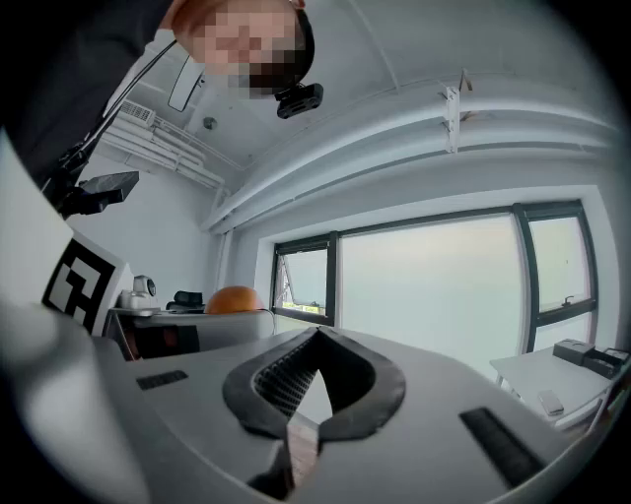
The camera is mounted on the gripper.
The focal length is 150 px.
> depth from camera for the point at (408, 308)
Round it.
1.1 m.
> Checking: how far is the point at (407, 337) from my camera right now? Round it.
1.0 m.
> How far does the camera sit from the point at (252, 172)? Round it.
2.1 m.
